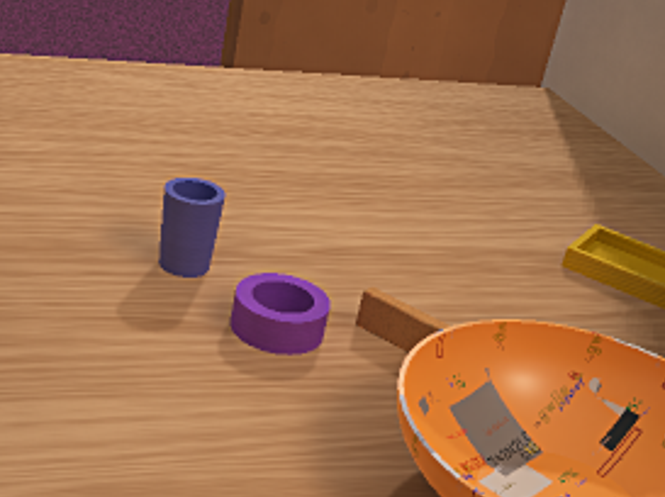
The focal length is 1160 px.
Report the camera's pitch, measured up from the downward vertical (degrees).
64
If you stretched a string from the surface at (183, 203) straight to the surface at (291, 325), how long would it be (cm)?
9.0
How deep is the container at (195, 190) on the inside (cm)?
4.1
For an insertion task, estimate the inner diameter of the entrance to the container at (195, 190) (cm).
2.4
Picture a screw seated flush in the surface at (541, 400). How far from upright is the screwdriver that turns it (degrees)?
36
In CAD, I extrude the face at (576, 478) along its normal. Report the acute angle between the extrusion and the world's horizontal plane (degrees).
90
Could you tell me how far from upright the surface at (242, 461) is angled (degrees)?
90
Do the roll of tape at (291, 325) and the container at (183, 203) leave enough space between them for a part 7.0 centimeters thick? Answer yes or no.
no
